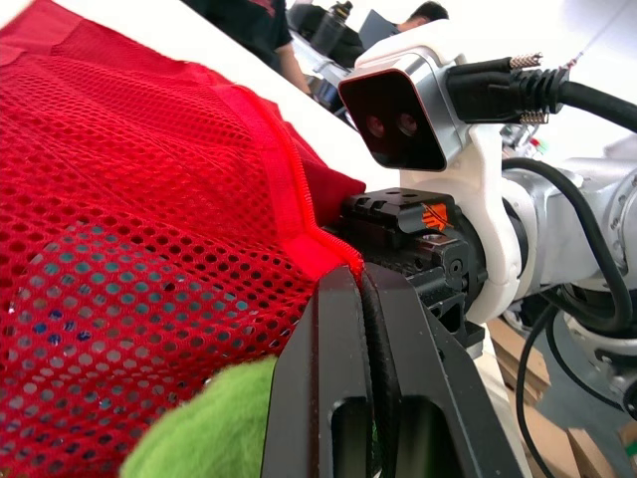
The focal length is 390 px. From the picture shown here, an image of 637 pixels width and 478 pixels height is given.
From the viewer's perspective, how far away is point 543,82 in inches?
3.99

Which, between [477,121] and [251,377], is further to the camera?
[477,121]

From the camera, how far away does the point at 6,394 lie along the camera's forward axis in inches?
3.59

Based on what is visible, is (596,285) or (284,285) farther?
(596,285)

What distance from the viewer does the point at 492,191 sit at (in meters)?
0.137

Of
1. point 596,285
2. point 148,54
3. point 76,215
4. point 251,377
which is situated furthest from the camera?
point 148,54

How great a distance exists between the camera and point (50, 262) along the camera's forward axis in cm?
10.4

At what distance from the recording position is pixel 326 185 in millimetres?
150

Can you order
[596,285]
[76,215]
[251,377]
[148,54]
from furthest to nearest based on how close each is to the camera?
1. [148,54]
2. [596,285]
3. [76,215]
4. [251,377]

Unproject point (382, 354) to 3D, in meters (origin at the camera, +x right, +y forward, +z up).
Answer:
(0.010, 0.065, -0.019)

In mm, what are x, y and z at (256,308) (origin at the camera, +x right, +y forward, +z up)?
(-19, 113, -19)

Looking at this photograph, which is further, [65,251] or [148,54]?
[148,54]

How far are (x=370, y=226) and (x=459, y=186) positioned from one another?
1.42 inches

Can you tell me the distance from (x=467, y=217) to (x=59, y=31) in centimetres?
29.3

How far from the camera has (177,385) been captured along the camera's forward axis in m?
0.099

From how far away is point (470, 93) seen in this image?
0.375ft

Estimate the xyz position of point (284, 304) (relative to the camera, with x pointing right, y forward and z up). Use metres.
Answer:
(-0.011, 0.115, -0.018)

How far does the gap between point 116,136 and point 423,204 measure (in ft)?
0.379

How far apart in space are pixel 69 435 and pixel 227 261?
5.9 centimetres

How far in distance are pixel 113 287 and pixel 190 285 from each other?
20 millimetres

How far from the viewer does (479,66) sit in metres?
0.112

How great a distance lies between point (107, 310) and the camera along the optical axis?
0.337 feet

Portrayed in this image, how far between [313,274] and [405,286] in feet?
0.138
